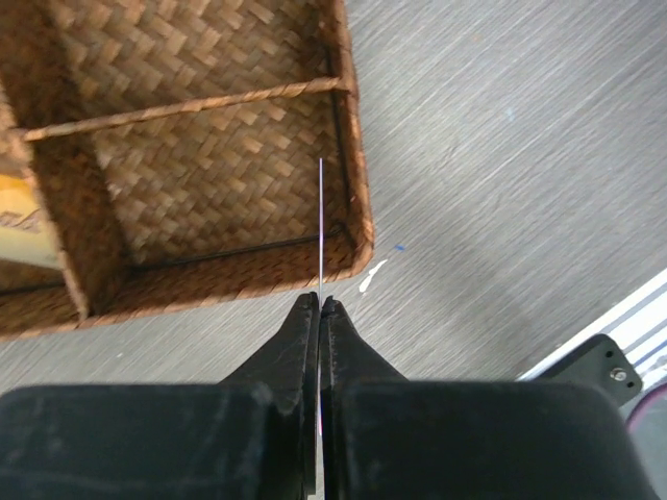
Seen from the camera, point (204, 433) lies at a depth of 31 mm.
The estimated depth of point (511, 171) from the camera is 312 mm.
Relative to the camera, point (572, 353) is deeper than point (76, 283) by 149 mm.
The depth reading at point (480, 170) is 309 mm.
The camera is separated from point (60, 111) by 234 mm.
